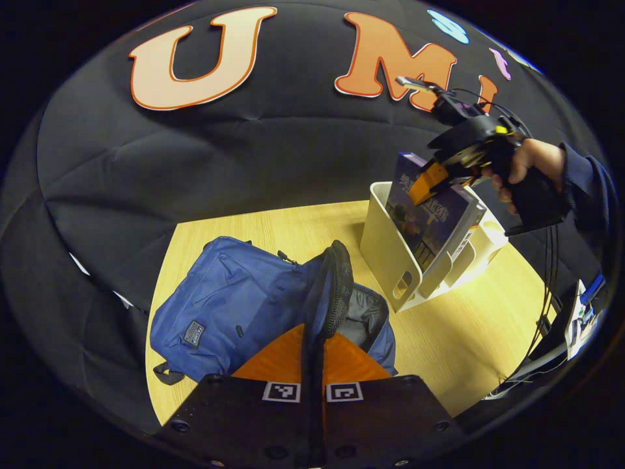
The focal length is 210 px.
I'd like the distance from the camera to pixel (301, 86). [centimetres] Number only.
33.2

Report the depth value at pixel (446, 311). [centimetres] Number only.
37.3

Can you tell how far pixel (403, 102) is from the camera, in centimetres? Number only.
40.0

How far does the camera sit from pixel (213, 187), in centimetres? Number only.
51.1

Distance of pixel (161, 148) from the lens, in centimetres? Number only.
34.5

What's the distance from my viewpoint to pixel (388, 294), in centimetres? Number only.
41.3

